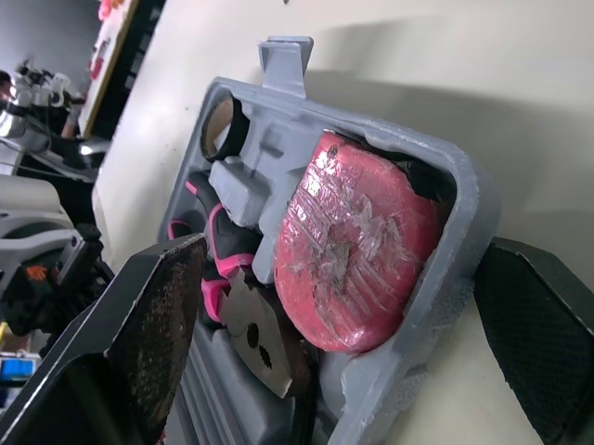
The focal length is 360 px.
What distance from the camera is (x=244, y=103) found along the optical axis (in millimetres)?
189

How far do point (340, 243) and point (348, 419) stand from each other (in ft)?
0.150

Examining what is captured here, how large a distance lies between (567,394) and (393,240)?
0.044 m

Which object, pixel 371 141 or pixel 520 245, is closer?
pixel 520 245

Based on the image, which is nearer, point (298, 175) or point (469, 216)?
point (469, 216)

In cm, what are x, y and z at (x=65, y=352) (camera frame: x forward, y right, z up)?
(5.4, -3.5, -2.0)

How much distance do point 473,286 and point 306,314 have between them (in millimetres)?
47

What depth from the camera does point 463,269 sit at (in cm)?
8.1

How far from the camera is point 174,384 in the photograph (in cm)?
7.5

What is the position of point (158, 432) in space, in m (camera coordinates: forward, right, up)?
(0.069, -0.027, -0.041)

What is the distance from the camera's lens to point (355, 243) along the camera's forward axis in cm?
9.9

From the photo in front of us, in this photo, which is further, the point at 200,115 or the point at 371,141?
the point at 200,115

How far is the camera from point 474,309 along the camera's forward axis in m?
0.095

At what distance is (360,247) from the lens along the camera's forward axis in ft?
0.317

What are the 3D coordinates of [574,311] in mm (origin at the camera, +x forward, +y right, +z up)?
(59, 46, -15)

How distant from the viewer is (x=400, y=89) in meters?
0.136

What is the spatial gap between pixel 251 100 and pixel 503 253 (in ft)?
0.437

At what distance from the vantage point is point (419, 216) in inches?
3.39

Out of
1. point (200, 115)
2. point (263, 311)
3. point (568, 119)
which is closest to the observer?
point (568, 119)

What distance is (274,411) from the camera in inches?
4.87

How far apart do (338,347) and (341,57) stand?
13.4cm

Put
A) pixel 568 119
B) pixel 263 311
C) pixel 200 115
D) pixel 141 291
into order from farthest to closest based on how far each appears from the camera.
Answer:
pixel 200 115 > pixel 263 311 > pixel 568 119 > pixel 141 291

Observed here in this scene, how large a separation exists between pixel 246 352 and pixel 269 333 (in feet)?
0.060
